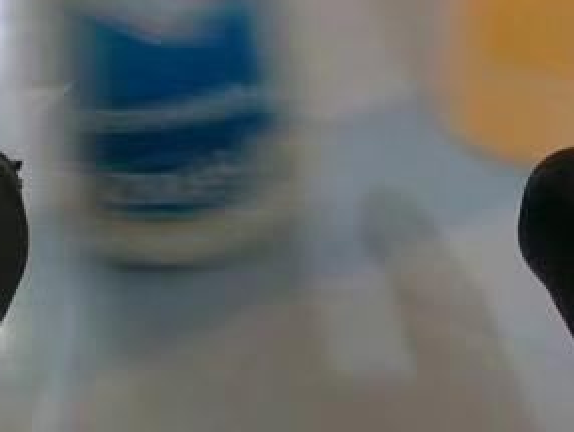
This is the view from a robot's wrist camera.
- Locate a blue label with one point.
- (167, 45)
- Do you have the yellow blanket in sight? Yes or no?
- No
- Tell me the distance between the point at (107, 402) and the point at (151, 159).
- Around 5.3 cm, point to point.
